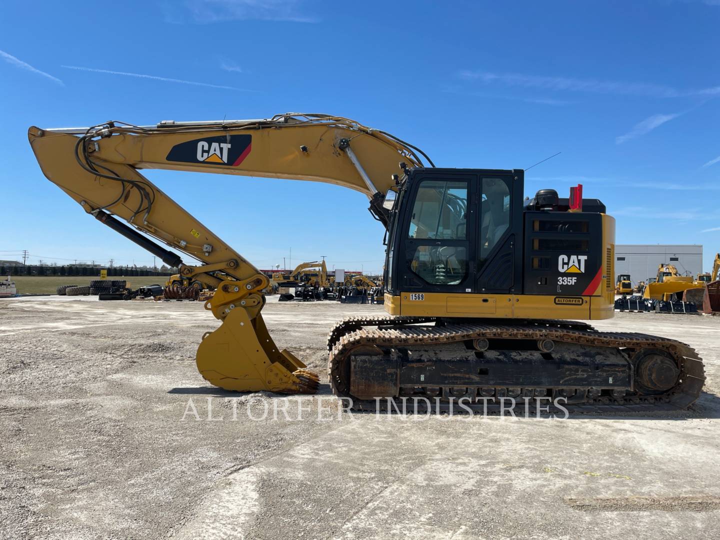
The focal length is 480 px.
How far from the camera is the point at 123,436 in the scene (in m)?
5.10

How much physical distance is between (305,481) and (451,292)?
11.1 feet

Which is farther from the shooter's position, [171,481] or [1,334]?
[1,334]

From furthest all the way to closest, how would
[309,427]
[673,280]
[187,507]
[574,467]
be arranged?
[673,280] → [309,427] → [574,467] → [187,507]

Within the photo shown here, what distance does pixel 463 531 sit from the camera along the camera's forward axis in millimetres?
3336

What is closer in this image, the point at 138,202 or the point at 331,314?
the point at 138,202

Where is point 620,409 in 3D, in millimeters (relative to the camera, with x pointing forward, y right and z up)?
(6449, 3476, -1863)

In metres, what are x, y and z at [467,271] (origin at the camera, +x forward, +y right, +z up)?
(6.62, 1.48, -0.02)

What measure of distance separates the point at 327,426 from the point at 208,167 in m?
4.58

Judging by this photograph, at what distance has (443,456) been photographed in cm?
470

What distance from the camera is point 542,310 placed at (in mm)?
6641

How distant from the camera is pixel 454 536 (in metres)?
3.27

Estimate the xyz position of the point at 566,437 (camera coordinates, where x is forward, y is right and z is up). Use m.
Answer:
(5.36, 2.29, -1.85)

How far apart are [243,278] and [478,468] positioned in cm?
461

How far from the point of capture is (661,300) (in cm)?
2772

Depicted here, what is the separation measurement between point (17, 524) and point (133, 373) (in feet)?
17.5

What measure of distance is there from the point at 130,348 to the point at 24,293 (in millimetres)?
38742

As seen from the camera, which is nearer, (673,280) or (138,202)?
(138,202)

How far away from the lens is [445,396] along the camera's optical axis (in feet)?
21.4

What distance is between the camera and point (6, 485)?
12.9 ft

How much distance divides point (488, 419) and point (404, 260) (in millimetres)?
2297

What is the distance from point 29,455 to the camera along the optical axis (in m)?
4.55

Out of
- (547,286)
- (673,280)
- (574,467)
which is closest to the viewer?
(574,467)
